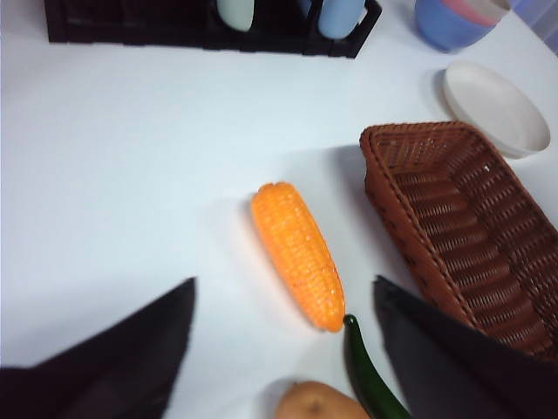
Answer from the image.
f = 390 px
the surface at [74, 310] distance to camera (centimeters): 28
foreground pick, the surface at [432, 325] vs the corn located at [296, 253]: surface at [432, 325]
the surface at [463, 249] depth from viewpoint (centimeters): 42
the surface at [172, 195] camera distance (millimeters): 358
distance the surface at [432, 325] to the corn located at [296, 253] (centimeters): 23
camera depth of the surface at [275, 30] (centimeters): 52
